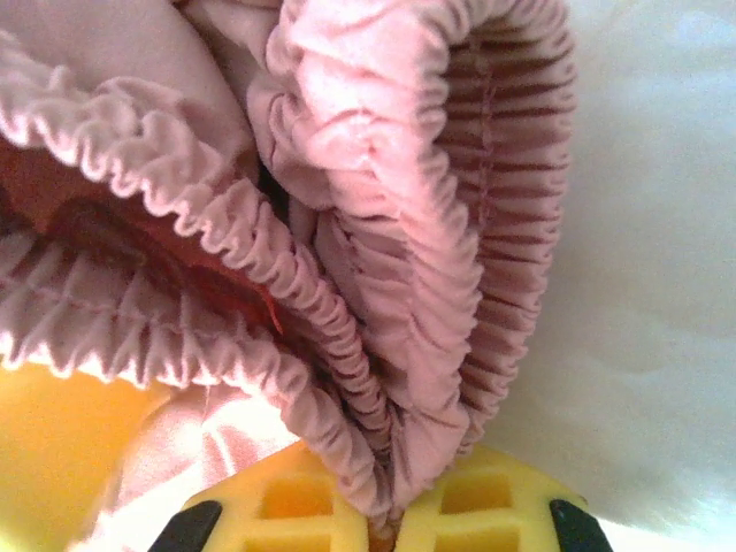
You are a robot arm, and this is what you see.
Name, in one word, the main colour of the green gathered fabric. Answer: Pink.
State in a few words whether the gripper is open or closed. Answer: Closed on the fabric.
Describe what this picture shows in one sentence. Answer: Yellow gripper fingers are pinching a pink fabric item with gathered, elasticated openings, above a pale, whitish surface.
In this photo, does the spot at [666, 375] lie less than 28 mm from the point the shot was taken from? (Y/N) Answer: N.
